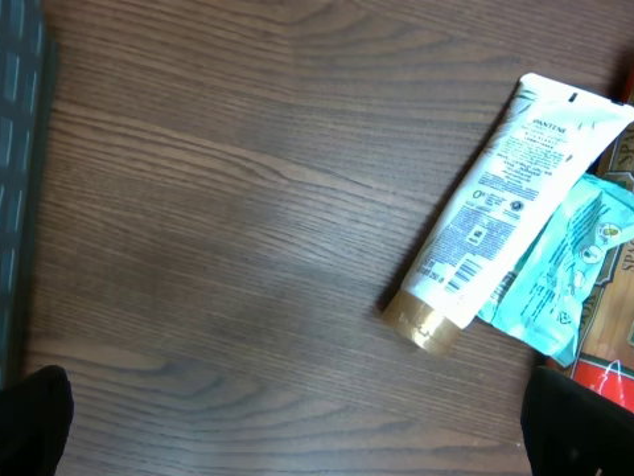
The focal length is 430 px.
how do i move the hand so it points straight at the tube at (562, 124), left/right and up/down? right: 18.4 cm and up: 1.5 cm
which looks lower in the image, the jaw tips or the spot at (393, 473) the spot at (393, 473)
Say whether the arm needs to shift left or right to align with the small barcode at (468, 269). right
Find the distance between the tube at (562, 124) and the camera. 28.7 cm
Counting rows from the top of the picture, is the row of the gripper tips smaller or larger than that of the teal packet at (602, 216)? larger
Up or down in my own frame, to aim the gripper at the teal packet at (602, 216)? down
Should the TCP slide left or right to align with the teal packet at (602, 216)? right
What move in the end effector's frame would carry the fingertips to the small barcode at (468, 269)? right: 11.4 cm, down: 6.4 cm and forward: 16.5 cm
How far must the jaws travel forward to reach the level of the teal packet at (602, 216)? 18.6 cm
